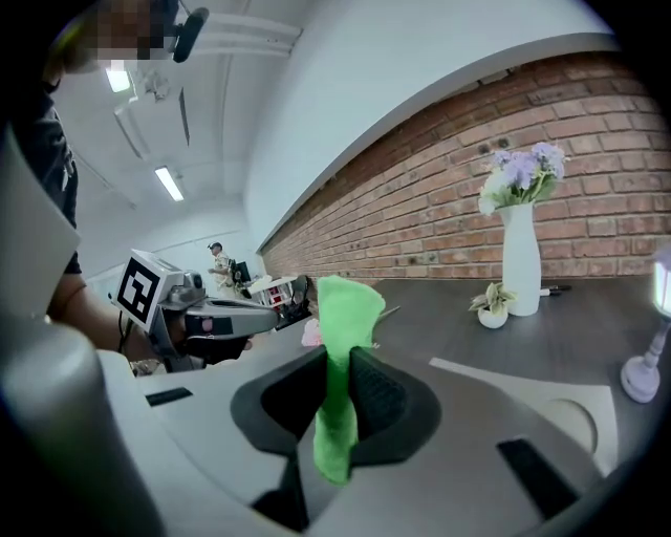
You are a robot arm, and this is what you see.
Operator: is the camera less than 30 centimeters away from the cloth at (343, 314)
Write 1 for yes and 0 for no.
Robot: 1
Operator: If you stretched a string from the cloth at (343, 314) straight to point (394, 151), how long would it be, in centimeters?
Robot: 77.1
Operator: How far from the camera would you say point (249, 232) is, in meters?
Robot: 3.781
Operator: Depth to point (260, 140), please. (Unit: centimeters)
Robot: 154.0
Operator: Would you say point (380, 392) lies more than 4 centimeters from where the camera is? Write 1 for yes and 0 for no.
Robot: 1
